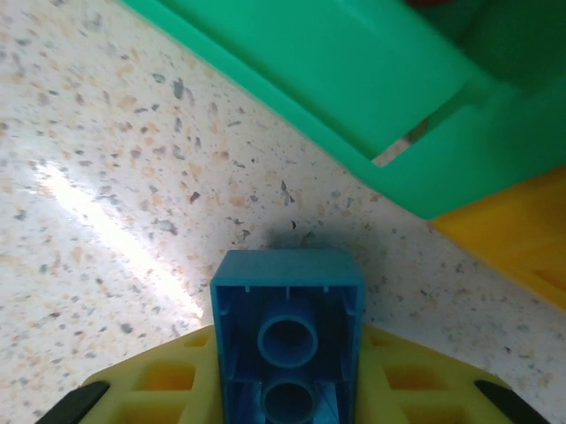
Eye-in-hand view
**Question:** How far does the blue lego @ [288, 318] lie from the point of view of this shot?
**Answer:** The blue lego @ [288, 318] sits 7.5 centimeters from the camera.

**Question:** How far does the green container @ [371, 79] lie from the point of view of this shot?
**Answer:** The green container @ [371, 79] sits 5.2 centimeters from the camera.

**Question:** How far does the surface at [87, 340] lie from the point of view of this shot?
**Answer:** The surface at [87, 340] sits 11.0 centimeters from the camera.

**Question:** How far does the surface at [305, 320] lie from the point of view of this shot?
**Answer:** The surface at [305, 320] sits 7.5 centimeters from the camera.

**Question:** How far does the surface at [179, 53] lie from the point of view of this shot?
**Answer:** The surface at [179, 53] sits 9.1 centimeters from the camera.

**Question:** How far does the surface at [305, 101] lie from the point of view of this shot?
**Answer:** The surface at [305, 101] sits 5.9 centimeters from the camera.

